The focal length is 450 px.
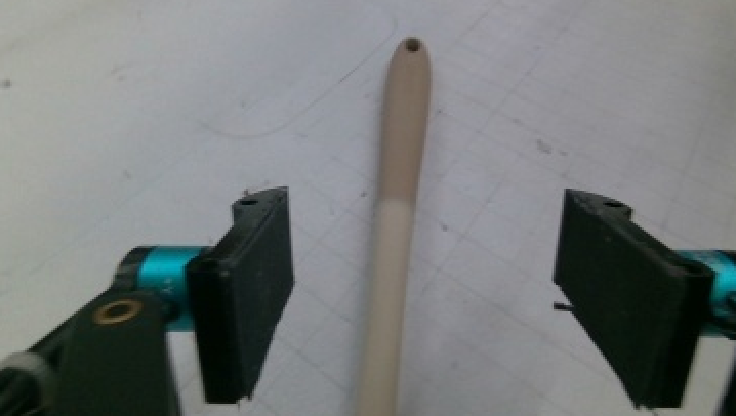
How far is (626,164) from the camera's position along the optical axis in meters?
0.215

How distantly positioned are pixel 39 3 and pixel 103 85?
0.102m

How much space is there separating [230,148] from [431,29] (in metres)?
0.149

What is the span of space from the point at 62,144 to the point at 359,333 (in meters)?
0.169

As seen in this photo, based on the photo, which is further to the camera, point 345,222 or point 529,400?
point 345,222

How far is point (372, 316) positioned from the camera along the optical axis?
167 mm

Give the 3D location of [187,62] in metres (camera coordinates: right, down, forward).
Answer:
(-0.102, -0.083, 0.251)

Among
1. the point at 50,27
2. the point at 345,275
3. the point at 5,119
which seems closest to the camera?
the point at 345,275

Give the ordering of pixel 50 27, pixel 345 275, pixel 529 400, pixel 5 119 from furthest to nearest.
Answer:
pixel 50 27, pixel 5 119, pixel 345 275, pixel 529 400

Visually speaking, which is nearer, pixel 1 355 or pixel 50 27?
pixel 1 355

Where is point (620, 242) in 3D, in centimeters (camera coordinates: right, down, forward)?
(4.3, 0.6, 7.5)

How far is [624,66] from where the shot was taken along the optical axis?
10.26 inches

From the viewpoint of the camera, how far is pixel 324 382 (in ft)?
0.503

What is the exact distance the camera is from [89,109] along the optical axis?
0.228 m

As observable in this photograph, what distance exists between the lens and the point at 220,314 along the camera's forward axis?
0.230 feet

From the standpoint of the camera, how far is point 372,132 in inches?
8.78

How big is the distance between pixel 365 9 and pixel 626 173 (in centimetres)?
18.7

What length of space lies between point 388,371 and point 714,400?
4.48 inches

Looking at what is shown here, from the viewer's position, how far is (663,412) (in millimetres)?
150

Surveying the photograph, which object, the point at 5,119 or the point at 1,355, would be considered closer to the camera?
the point at 1,355

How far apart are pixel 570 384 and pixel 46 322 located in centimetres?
18.9

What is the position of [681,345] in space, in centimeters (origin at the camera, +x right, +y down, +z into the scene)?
(4.5, 2.0, 6.3)

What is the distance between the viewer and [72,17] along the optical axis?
27.3 centimetres
